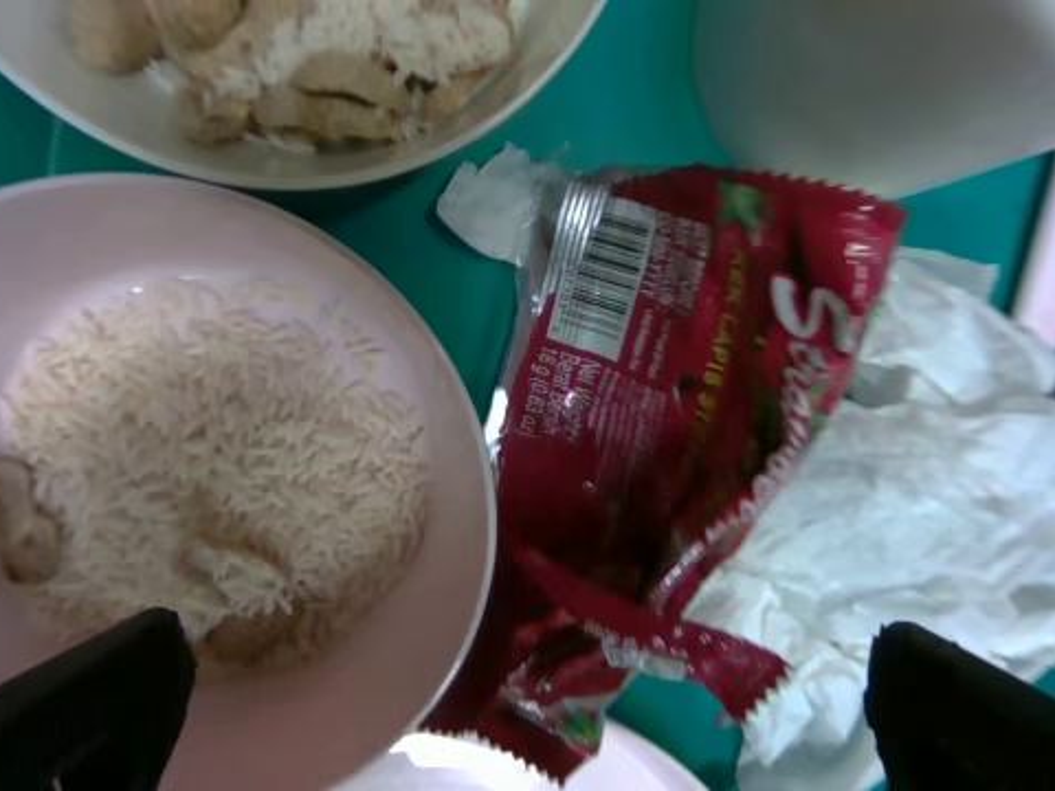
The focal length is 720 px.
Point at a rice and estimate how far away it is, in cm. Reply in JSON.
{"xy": [214, 438], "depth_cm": 15.4}
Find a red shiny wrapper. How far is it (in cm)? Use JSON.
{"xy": [713, 271], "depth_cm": 13.4}
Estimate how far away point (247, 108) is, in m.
0.13
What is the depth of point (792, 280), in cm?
12.1
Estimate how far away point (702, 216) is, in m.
0.13
